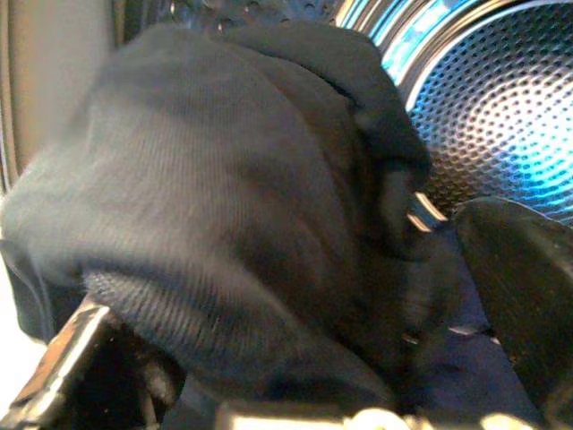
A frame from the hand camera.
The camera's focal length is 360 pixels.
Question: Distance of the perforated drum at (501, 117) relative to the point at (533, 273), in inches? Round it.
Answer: roughly 21 inches

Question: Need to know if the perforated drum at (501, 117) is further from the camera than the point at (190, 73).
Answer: yes

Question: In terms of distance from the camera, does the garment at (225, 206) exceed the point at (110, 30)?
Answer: no

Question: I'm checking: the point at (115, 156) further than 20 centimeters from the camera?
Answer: no

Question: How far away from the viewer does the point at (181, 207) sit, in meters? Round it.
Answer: roughly 0.06 meters

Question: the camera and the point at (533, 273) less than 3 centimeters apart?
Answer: no

